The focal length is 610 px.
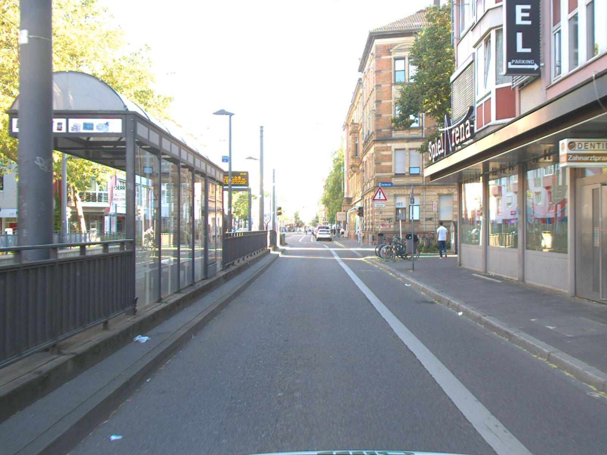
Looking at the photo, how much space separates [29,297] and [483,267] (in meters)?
16.1

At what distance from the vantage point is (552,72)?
39.6 ft

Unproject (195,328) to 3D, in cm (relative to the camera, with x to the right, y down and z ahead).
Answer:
(-154, 138, 888)

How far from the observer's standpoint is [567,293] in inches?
507

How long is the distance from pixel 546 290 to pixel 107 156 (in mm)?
9683

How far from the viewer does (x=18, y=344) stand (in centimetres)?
491

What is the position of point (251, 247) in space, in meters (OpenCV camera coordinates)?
(-2.01, 0.75, 23.94)

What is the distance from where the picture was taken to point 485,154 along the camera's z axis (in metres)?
15.5

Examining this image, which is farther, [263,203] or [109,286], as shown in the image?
[263,203]

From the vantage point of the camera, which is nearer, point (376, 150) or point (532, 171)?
point (532, 171)

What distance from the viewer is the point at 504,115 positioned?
16128 millimetres

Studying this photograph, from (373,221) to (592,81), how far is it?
45313 mm

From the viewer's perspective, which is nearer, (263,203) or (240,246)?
(240,246)

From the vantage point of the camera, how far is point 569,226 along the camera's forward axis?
12182mm

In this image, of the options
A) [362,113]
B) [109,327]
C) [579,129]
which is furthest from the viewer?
[362,113]

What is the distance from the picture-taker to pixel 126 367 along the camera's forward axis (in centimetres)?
623

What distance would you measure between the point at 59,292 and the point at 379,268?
20.0 meters

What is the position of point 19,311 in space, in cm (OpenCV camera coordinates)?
(-221, 62, 490)

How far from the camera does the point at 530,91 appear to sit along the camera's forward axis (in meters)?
14.8

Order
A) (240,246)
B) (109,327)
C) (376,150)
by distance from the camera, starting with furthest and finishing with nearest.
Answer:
1. (376,150)
2. (240,246)
3. (109,327)

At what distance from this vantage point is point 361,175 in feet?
214

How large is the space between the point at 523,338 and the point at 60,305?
19.6 ft

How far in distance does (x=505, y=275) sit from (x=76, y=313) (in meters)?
13.5
